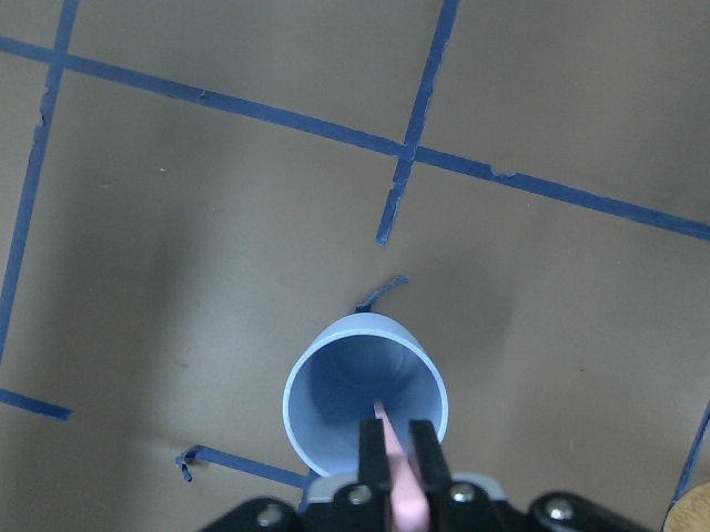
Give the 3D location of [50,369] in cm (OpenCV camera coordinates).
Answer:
(-21.5, 7.3, 36.1)

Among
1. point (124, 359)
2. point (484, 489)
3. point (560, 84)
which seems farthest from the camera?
point (124, 359)

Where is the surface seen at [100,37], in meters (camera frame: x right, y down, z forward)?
(-0.169, -0.151, 0.337)

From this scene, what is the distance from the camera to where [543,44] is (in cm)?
32.4

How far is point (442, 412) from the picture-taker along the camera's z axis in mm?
243

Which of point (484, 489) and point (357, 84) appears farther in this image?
point (357, 84)

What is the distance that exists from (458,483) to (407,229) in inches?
9.25

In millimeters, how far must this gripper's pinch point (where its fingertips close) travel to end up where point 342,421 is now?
149

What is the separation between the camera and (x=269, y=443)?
0.36m

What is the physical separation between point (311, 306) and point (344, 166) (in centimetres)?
9.6

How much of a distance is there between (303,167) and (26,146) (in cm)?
18.9

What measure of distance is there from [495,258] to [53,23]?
33.0 centimetres

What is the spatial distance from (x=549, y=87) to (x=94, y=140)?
0.981 ft

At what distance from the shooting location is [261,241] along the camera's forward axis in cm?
34.5

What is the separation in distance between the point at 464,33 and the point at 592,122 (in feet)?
0.33

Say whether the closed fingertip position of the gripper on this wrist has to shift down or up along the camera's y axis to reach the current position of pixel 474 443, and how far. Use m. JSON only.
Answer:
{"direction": "down", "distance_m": 0.063}

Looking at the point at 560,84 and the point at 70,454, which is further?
the point at 70,454

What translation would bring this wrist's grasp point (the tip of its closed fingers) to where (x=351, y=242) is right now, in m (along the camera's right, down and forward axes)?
(-0.016, -0.074, 0.182)

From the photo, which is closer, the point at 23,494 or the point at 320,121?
the point at 320,121

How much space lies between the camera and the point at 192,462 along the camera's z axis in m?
0.36

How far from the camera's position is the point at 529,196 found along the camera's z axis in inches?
13.13

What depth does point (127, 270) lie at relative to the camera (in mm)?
351

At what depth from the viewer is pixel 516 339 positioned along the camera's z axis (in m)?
0.34

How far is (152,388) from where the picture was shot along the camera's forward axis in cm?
35.8

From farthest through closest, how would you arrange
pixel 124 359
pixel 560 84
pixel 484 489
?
pixel 124 359, pixel 560 84, pixel 484 489

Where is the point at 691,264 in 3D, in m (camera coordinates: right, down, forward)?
(0.216, -0.001, 0.333)

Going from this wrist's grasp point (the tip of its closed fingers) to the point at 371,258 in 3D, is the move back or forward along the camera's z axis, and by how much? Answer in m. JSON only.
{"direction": "forward", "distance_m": 0.182}
